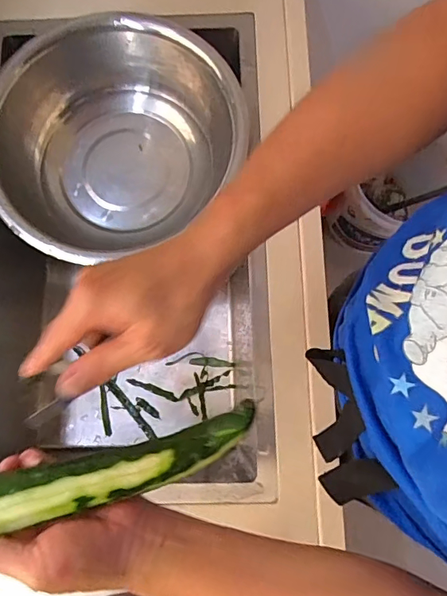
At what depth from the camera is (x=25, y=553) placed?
0.31 meters

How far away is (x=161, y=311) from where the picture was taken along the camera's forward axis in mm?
290

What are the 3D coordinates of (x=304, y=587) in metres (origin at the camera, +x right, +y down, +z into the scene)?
(0.055, 0.203, 0.332)

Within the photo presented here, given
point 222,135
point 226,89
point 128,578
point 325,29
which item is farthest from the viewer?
point 325,29

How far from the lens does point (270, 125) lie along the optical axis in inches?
36.48

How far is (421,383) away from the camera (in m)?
0.32

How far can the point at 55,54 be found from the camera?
646mm

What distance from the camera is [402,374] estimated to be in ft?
1.09

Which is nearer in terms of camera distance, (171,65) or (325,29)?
(171,65)

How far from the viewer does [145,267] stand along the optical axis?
11.63 inches

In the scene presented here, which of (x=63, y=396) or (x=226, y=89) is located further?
(x=226, y=89)

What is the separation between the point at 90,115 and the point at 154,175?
0.471 feet

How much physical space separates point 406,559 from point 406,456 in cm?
33.3

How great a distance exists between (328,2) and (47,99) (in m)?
0.51

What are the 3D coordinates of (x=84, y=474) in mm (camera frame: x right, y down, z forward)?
(-103, 129, 334)

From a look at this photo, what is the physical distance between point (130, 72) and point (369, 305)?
1.824ft

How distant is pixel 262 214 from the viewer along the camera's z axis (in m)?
0.31

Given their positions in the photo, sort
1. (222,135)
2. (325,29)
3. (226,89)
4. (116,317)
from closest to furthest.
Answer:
(116,317)
(226,89)
(222,135)
(325,29)

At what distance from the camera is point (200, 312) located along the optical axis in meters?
0.30

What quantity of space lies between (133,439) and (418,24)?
0.67m

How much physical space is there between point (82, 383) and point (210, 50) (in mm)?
536

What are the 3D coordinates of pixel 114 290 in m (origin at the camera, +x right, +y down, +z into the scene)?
(-0.070, -0.005, 0.288)

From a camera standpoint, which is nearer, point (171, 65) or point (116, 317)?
point (116, 317)
